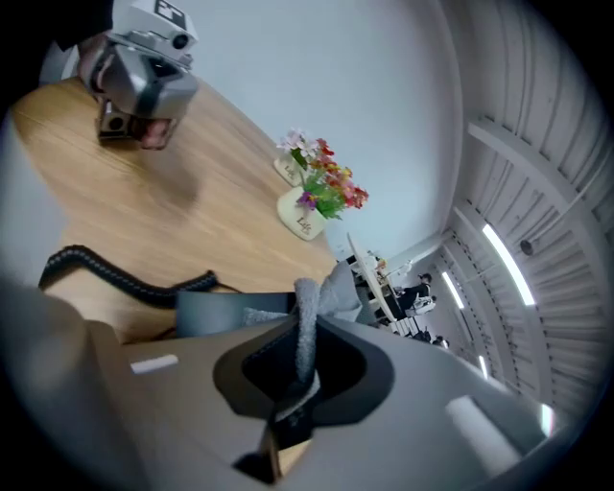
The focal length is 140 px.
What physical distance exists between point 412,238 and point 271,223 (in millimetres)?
3395

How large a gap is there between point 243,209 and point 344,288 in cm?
20.1

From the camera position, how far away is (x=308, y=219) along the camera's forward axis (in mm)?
312

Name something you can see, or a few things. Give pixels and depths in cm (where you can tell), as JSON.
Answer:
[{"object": "coiled cord", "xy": [115, 270]}, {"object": "grey cloth", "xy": [308, 322], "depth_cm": 9.4}]

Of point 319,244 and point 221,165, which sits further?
point 319,244

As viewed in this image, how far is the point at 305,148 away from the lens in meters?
0.402

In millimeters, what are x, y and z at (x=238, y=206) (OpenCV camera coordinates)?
(-115, -62, 223)

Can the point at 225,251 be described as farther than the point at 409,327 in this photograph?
No

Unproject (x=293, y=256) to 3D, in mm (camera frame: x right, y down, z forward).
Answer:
(-29, 24, 281)

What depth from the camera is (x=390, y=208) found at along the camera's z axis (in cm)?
191.2

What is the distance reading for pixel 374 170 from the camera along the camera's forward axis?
54.59 inches

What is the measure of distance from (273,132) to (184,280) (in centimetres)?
124.6

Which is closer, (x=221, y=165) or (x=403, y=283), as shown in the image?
(x=221, y=165)

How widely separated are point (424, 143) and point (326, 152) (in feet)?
5.810

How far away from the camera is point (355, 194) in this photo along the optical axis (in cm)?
28.3

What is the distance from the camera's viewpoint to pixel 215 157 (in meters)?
0.230

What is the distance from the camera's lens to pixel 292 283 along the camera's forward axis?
9.23 inches

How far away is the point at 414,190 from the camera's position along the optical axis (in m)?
1.681
